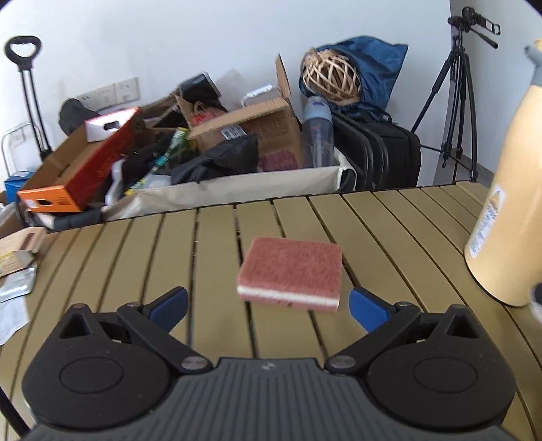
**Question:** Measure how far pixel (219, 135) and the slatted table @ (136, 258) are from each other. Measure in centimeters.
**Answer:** It comes to 33.7 cm.

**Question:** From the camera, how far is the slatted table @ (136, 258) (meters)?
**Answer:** Roughly 0.314 m from the viewpoint.

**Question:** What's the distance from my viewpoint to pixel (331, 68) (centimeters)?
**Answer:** It's roughly 67.2 cm from the lens.

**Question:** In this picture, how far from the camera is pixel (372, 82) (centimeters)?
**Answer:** About 65.5 cm from the camera.

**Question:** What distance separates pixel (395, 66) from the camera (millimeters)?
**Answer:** It's 638 mm away.

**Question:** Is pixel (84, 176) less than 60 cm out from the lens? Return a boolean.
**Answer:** True

